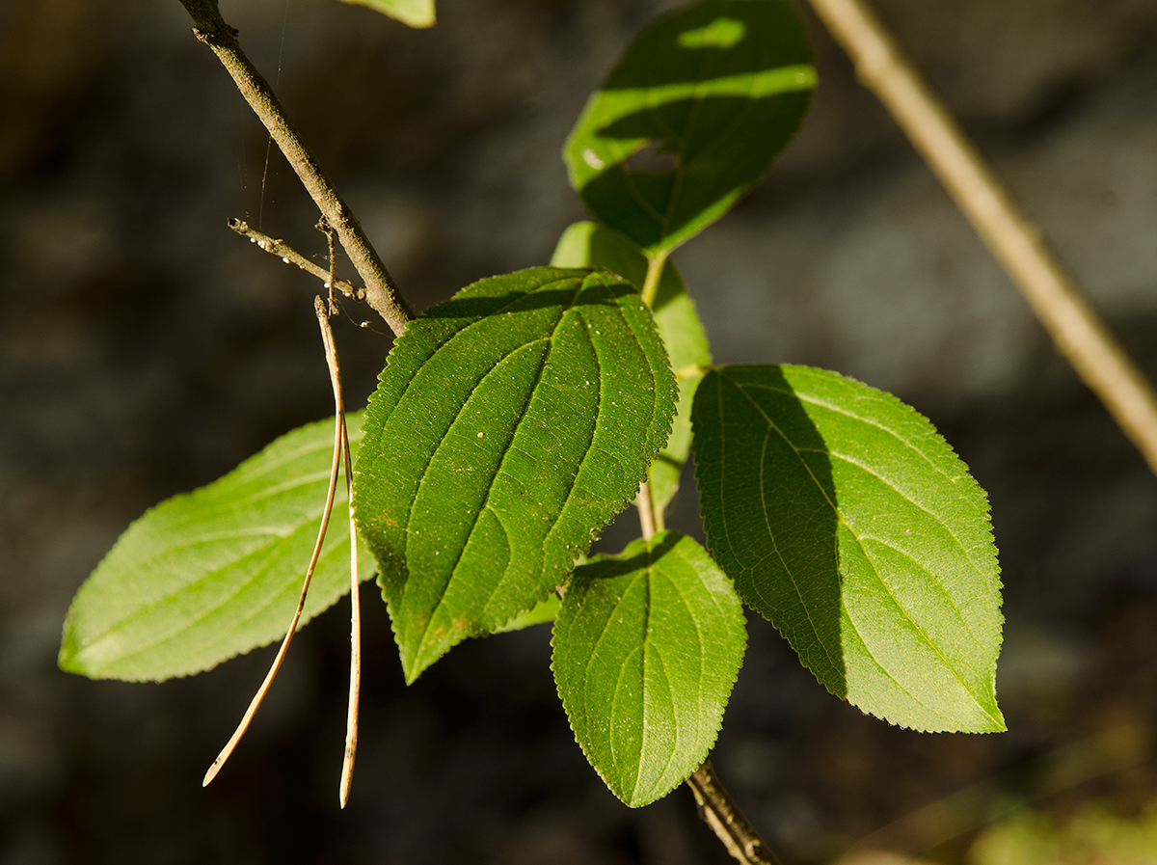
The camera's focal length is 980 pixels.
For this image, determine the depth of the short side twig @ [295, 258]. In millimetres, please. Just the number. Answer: 118
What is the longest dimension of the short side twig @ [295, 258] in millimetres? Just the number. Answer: 19
